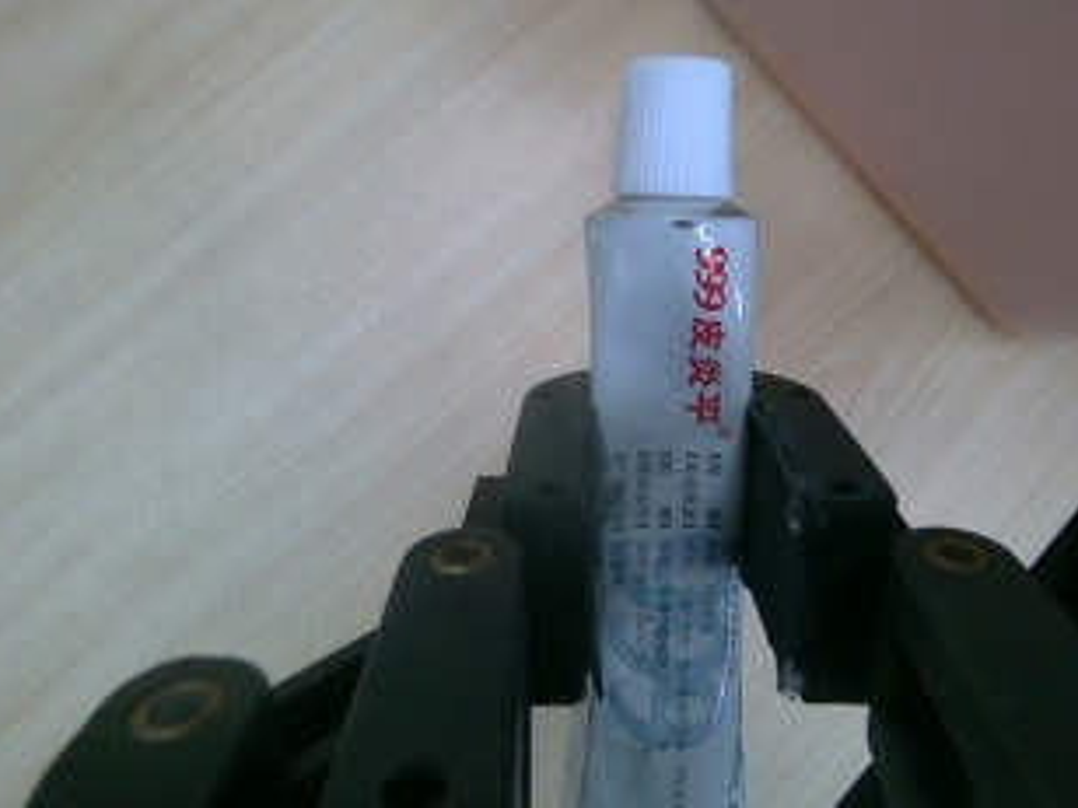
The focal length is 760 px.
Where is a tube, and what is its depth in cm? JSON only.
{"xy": [670, 239], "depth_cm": 8.2}
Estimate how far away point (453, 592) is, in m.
0.064
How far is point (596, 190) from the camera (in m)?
0.189
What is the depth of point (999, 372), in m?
0.208
